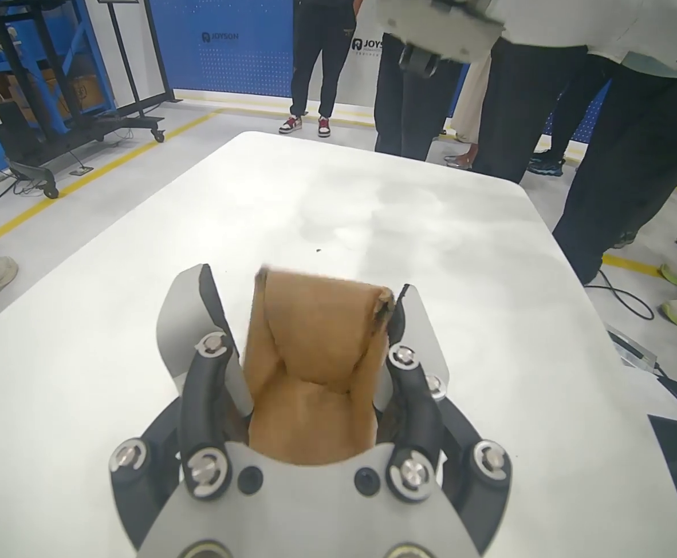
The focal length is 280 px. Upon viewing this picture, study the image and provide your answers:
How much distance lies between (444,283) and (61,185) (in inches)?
88.56

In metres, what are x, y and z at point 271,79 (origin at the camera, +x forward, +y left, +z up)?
(2.620, 0.651, 1.949)

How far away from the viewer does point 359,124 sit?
2615 mm

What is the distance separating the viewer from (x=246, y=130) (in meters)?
2.35

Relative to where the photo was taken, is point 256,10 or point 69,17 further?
point 256,10

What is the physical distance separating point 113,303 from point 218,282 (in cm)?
9.9

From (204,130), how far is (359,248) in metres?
2.61

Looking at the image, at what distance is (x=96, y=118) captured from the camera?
1804mm

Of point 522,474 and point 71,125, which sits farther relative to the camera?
point 71,125

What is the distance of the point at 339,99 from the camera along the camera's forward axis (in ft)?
8.52

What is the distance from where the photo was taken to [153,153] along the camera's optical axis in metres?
1.88

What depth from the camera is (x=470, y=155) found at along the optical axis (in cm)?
205.3

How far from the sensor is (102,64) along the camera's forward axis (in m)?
2.00

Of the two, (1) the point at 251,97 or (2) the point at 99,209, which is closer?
(2) the point at 99,209

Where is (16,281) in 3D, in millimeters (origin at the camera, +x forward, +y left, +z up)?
(931, 1322, -4)

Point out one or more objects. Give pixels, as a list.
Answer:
- cardboard carton [317,353]

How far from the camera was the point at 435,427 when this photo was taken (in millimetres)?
71

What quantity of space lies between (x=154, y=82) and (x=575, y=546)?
3.91 meters
